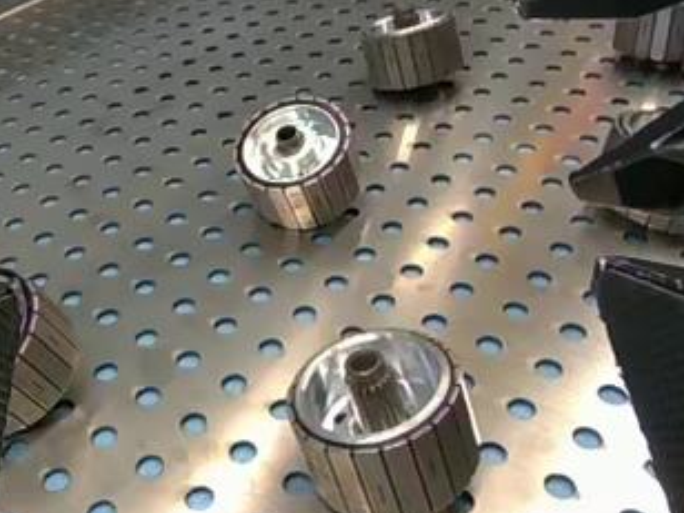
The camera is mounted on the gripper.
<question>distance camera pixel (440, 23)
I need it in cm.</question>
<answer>roughly 31.8 centimeters</answer>
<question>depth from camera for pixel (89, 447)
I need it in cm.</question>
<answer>roughly 20.3 centimeters</answer>
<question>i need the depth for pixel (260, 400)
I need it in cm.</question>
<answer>roughly 21.4 centimeters</answer>
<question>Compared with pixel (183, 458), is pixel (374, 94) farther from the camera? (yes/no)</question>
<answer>yes</answer>
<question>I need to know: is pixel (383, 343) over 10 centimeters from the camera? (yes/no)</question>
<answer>yes</answer>
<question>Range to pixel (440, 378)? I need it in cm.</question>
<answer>roughly 18.2 centimeters</answer>
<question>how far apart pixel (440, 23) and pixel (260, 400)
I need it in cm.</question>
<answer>roughly 16.7 centimeters</answer>
